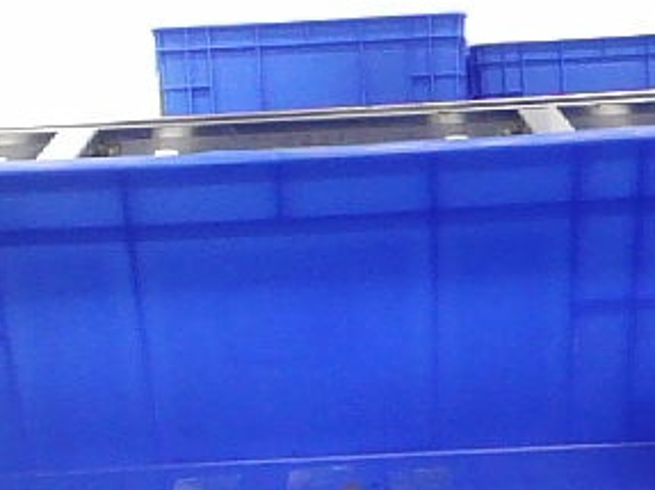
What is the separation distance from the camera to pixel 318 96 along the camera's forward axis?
1.500 metres

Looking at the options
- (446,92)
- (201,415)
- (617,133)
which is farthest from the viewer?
(446,92)

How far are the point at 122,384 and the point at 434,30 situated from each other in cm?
104.3

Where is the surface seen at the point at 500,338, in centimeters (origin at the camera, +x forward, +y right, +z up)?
(52.2, 8.1, -4.4)

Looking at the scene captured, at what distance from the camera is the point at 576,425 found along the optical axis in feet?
1.763

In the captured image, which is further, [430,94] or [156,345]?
[430,94]

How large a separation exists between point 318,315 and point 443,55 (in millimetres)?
1023

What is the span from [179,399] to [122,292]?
60 mm

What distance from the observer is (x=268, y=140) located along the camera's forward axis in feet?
3.773

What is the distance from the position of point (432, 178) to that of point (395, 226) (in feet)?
0.090

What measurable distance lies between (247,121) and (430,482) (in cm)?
68.7

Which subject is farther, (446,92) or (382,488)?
(446,92)

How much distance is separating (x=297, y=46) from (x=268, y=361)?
1016mm

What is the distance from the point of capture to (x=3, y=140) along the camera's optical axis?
1.162m

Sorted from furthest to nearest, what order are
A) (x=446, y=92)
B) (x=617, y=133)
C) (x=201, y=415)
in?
1. (x=446, y=92)
2. (x=201, y=415)
3. (x=617, y=133)

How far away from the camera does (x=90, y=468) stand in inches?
21.49

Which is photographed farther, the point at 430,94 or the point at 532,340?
the point at 430,94

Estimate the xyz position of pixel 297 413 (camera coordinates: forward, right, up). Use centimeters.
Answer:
(53.5, -1.4, -8.1)

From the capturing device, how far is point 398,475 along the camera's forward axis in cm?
52.8

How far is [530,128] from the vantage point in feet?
3.553

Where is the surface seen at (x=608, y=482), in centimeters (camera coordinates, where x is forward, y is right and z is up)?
(51.4, 13.0, -11.0)

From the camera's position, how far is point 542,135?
1.630 ft

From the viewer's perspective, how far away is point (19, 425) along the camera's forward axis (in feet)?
1.766
